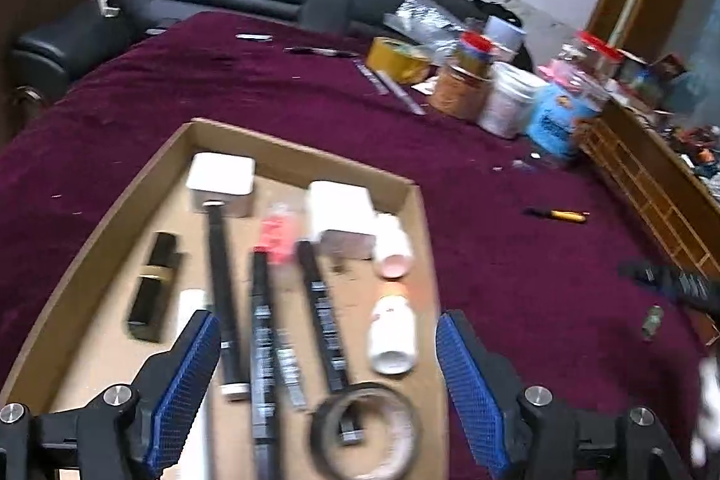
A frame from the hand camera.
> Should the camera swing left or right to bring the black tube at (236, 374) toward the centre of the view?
left
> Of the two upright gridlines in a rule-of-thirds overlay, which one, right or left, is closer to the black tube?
left
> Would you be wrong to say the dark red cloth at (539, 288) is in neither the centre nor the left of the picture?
no
